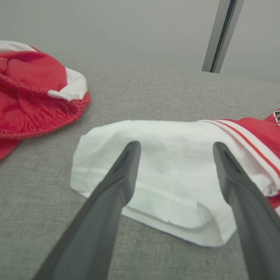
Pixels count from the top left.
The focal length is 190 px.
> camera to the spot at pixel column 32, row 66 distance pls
Around 24.8 centimeters.
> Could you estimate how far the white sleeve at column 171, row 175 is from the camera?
Around 13.4 centimeters.
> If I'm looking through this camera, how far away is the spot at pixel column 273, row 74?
Around 57.3 centimeters.
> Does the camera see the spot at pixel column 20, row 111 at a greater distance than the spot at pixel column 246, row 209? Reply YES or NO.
YES.
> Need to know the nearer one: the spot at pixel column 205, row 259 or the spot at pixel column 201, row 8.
The spot at pixel column 205, row 259.
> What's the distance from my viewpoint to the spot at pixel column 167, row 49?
Around 58.6 centimeters.
